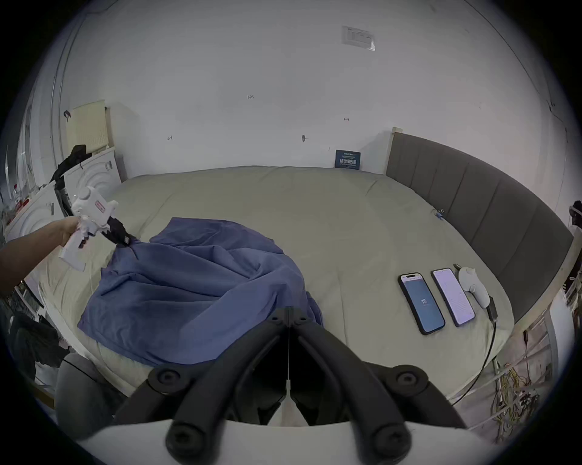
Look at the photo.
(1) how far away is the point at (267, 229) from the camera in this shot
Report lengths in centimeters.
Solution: approx. 46.9 centimeters
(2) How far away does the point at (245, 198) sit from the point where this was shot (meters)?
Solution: approx. 0.622 meters
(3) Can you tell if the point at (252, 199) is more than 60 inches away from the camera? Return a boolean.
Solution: false
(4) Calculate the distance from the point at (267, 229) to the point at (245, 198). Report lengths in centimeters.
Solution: approx. 22.0 centimeters
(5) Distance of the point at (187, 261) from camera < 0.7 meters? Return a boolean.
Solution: true
